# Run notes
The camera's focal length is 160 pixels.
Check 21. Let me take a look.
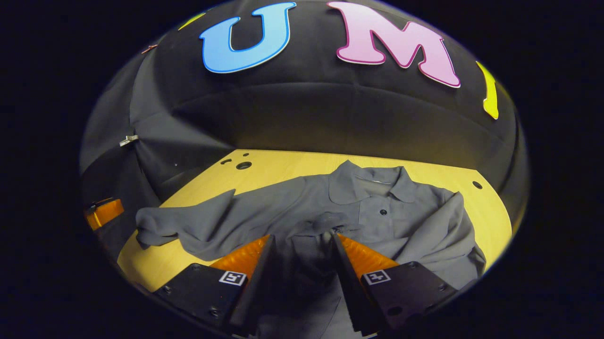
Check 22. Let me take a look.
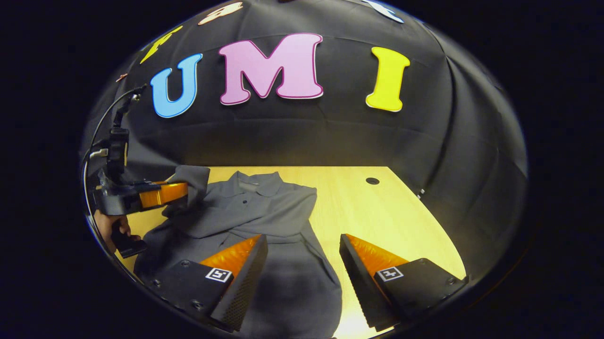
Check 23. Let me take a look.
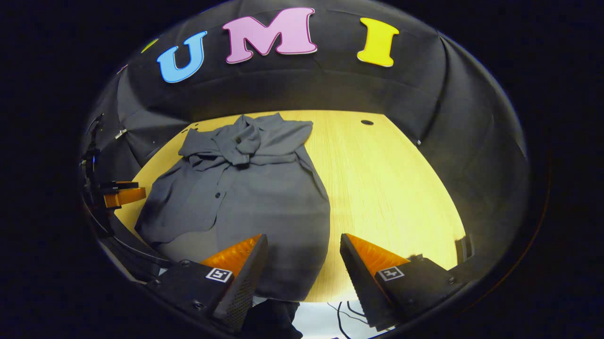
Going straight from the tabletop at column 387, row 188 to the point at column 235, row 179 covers 32 cm.
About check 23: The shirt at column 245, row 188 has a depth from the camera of 29 cm.
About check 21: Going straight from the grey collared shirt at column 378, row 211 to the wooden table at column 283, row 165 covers 31 cm.
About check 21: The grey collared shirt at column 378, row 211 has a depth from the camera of 27 cm.
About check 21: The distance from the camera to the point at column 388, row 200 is 30 cm.
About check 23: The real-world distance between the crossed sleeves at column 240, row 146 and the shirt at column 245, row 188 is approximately 11 cm.
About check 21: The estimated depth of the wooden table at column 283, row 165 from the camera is 47 cm.
